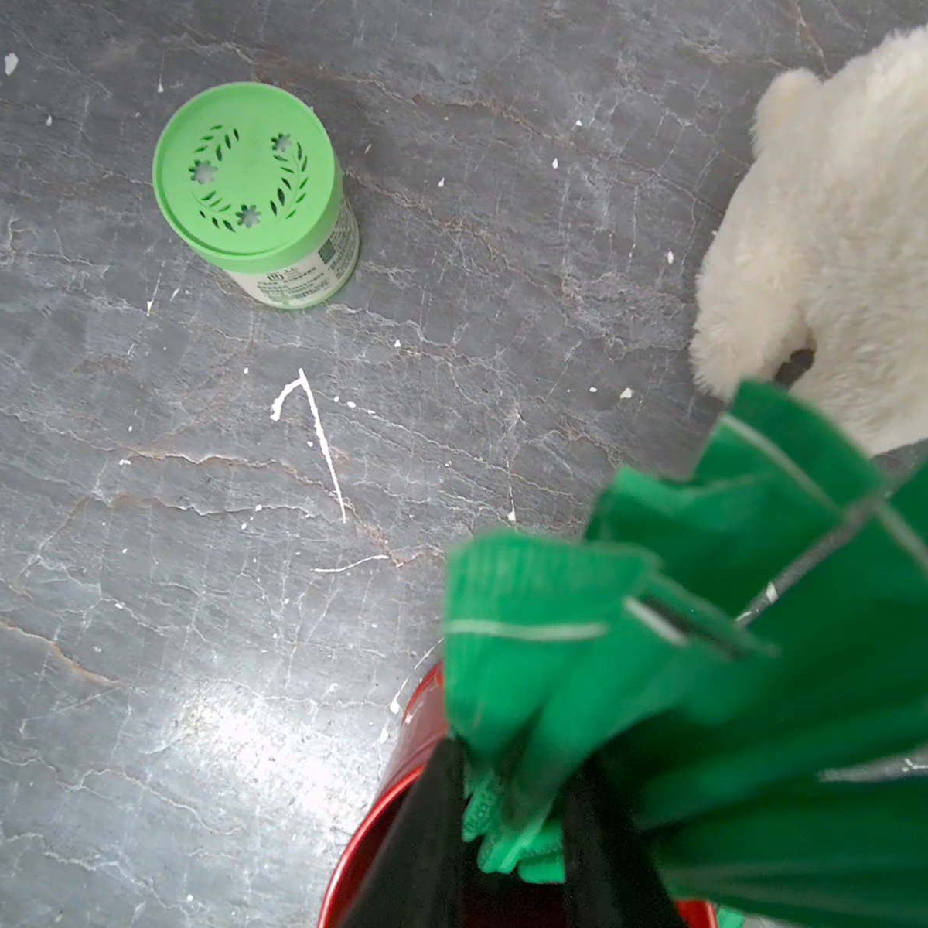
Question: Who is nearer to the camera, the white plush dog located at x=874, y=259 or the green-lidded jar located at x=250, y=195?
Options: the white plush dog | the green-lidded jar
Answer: the white plush dog

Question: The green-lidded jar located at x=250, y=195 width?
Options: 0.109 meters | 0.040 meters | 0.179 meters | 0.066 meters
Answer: 0.066 meters

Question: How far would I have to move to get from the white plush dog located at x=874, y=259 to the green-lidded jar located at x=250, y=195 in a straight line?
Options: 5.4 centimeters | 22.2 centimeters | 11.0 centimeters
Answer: 22.2 centimeters

